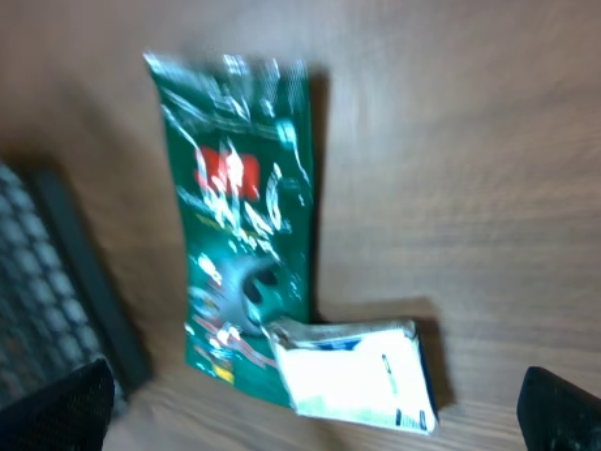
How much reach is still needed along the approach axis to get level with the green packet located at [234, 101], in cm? 22.8 cm
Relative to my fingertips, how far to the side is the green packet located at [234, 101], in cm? 5.7 cm left
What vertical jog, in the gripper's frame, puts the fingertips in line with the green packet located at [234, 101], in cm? 3.2 cm up
